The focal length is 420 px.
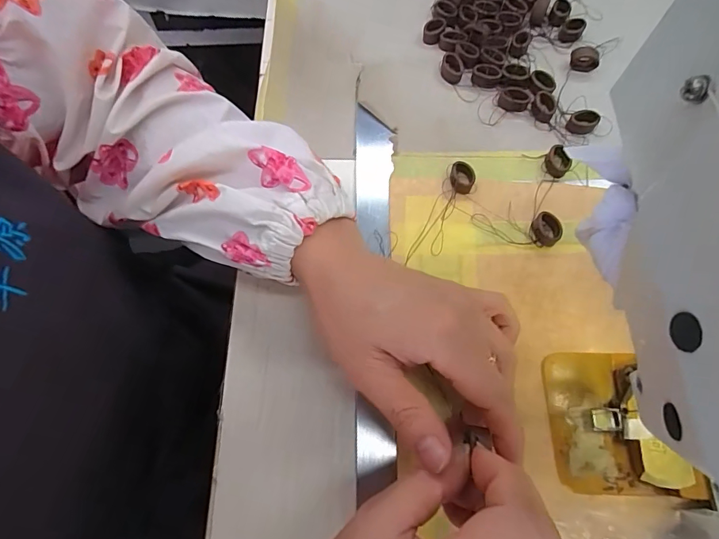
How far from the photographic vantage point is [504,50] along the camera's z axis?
325mm

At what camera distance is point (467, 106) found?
315 mm

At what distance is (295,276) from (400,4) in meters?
0.266

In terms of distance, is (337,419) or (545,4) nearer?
(337,419)

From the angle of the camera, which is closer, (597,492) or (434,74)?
(597,492)

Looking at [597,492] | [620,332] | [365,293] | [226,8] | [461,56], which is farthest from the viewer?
[226,8]

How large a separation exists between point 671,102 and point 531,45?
24.4cm

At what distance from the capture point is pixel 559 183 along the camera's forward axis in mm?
289

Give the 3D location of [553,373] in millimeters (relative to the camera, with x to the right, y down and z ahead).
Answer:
(112, 60, 244)

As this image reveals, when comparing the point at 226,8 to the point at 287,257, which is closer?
the point at 287,257

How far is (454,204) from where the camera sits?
0.282m

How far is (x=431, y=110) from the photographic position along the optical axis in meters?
0.313

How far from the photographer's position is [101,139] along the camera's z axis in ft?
0.748

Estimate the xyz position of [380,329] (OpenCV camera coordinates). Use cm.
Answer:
(0.9, 2.7, 19.0)

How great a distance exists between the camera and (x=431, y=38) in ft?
1.100

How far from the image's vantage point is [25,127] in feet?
0.675

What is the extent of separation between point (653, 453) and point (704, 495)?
1.15 inches

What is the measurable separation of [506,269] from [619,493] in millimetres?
133

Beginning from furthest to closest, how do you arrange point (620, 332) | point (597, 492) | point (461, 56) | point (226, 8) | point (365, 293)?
point (226, 8), point (461, 56), point (620, 332), point (597, 492), point (365, 293)

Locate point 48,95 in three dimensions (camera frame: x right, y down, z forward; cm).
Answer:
(-15.5, -8.7, 21.0)

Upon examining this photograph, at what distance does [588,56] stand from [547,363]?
23.0cm

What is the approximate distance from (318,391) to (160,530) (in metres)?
0.175

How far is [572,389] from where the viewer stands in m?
0.242
